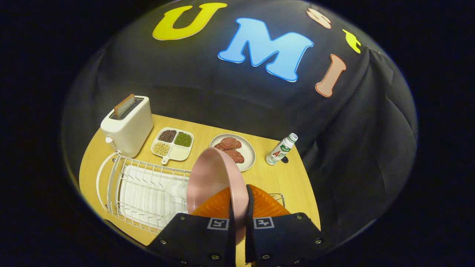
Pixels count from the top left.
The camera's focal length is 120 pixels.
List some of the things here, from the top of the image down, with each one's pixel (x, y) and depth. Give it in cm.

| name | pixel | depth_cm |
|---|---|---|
| brown meat patty | [227, 143] | 52.6 |
| white bottle | [284, 147] | 45.9 |
| white plate | [246, 150] | 54.9 |
| white divided tray | [176, 152] | 40.7 |
| brown meat patty | [235, 155] | 49.2 |

